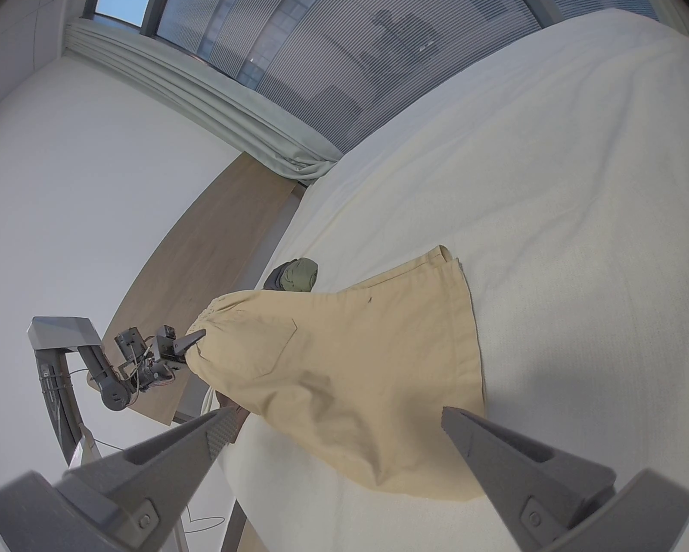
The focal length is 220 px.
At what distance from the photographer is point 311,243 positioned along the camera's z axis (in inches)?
26.69

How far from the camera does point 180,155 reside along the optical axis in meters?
0.987

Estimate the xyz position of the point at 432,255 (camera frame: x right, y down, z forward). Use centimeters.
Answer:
(10.7, -2.5, 26.3)

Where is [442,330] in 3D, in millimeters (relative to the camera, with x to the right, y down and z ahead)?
(100, 54, 212)

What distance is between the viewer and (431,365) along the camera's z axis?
20.0cm

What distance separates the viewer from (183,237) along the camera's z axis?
887 mm

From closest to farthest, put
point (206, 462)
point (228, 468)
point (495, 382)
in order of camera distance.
point (206, 462) < point (495, 382) < point (228, 468)

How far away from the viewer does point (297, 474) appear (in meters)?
0.228

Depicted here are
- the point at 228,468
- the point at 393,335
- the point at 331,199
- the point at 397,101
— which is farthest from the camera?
the point at 397,101

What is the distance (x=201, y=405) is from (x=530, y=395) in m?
1.079

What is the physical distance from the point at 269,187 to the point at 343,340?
1.204m

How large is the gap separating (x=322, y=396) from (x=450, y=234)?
26.2 centimetres

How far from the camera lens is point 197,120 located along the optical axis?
41.82 inches

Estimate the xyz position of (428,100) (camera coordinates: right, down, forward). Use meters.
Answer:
(0.324, -0.685, 0.720)

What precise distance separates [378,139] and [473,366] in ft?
3.107

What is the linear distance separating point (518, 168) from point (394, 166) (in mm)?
351

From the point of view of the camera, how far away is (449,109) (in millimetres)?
503

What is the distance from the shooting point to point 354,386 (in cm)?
24.7

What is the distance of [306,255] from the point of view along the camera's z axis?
0.671m

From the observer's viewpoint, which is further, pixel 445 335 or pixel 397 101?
pixel 397 101

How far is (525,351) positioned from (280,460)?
350mm

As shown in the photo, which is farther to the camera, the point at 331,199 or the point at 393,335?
the point at 331,199

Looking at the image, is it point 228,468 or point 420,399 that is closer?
point 420,399
